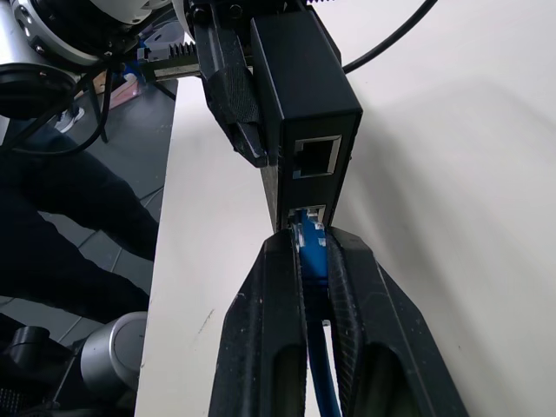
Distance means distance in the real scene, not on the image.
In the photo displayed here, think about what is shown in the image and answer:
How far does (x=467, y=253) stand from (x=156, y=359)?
190 millimetres

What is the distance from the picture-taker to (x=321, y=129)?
85mm

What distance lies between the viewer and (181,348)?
0.207 meters

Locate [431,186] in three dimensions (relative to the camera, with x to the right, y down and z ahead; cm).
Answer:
(9.8, -1.4, 21.4)

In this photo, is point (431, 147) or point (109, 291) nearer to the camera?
point (431, 147)

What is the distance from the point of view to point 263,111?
100mm

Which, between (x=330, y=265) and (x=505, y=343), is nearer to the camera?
(x=330, y=265)

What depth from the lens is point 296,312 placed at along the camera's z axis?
0.063 meters

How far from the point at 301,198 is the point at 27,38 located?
0.770 ft

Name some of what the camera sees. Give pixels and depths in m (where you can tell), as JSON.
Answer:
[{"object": "small black box", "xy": [303, 79], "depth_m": 0.087}, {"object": "blue Ethernet cable", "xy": [311, 248]}]

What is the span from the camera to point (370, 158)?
246 mm

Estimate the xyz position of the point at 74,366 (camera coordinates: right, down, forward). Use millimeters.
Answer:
(-212, 168, 361)

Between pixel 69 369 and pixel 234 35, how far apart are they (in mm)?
390

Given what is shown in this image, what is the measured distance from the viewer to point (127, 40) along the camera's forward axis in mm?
227

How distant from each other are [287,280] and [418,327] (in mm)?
26

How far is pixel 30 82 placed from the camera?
23.1 cm

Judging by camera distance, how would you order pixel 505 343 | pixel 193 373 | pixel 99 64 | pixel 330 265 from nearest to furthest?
pixel 330 265
pixel 505 343
pixel 193 373
pixel 99 64

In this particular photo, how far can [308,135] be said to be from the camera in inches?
3.38
